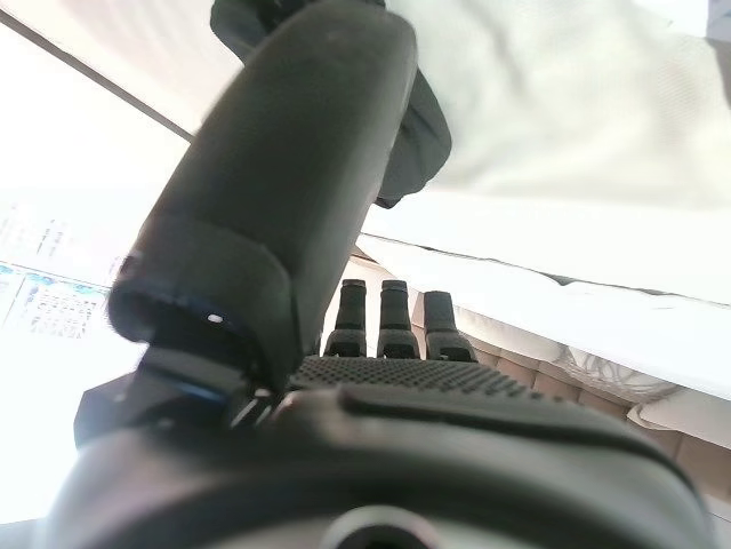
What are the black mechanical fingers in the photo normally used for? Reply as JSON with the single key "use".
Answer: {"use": "gripping and holding objects"}
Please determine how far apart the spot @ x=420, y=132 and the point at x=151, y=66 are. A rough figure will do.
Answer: 0.52 metres.
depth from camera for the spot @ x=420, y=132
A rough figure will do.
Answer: 0.38 metres.
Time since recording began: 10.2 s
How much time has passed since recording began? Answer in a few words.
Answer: 10.2 seconds
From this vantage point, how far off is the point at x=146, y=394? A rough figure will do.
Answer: 0.05 metres.
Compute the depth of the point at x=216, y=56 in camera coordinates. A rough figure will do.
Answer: 0.48 metres.
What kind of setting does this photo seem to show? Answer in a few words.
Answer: A brightly lit indoor room
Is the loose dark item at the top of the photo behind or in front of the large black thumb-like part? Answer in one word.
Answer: Behind
